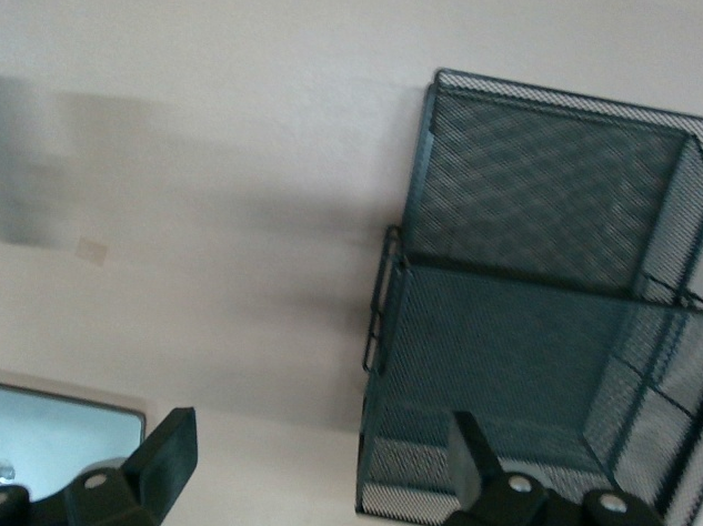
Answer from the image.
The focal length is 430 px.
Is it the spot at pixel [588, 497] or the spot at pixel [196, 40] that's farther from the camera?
The spot at pixel [196, 40]
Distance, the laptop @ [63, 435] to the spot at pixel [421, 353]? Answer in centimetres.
Approximately 41.7 centimeters
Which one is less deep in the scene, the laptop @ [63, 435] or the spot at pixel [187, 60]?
The spot at pixel [187, 60]
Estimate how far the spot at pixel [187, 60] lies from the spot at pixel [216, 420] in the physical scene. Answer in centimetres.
Approximately 37.4 centimeters
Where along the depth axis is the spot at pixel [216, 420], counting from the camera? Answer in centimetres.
Approximately 48.3 centimeters
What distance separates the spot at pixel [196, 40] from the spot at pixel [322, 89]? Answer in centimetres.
Approximately 12.2 centimeters
